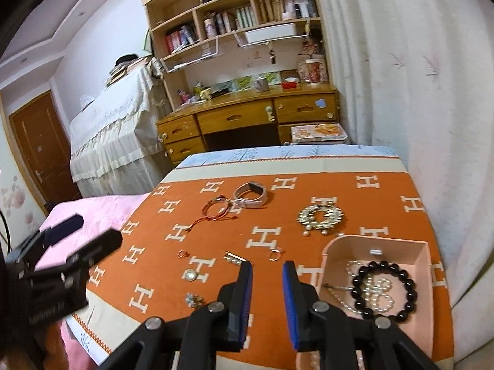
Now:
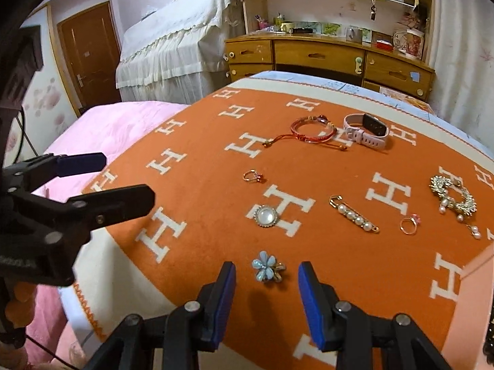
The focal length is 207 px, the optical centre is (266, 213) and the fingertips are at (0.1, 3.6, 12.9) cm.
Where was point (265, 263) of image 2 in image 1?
[191, 298]
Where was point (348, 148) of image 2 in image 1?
[237, 215]
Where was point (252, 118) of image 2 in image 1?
[179, 210]
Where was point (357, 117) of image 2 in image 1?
[245, 187]
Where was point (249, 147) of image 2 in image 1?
[179, 234]
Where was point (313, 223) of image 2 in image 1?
[215, 271]
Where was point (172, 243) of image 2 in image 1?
[148, 301]
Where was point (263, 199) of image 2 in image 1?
[189, 266]
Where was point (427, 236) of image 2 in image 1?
[289, 256]
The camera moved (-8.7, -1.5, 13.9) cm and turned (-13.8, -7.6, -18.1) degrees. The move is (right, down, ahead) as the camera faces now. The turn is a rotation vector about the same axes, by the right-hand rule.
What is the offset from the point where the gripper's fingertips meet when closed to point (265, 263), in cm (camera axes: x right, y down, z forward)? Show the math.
In image 1: (191, 298)
Lens distortion: too large to triangulate
Depth by eye ≈ 13.9 cm
Right of the camera = (x - centre x) × depth / focal length = (265 - 266) × 13.9 / 207 = -0.1 cm
Down from the camera = (y - centre y) × depth / focal length = (263 - 213) × 13.9 / 207 = 3.4 cm
Offset = (right, down, depth) - fingertips = (-0.1, 3.4, 13.9) - (0.1, 3.6, 12.9) = (-0.2, -0.2, 1.0) cm
Would closing now pinch that exact spot? maybe
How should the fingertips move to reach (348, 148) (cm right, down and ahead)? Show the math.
In image 1: (237, 215)
Lens distortion: too large to triangulate
Depth by eye ≈ 23.1 cm
Right of the camera ≈ 10.0 cm
Down from the camera ≈ -8.0 cm
Offset = (right, down, depth) - fingertips = (10.0, -8.0, 23.1) - (0.1, 3.6, 12.9) = (9.9, -11.6, 10.2) cm
Would closing now pinch that exact spot? no
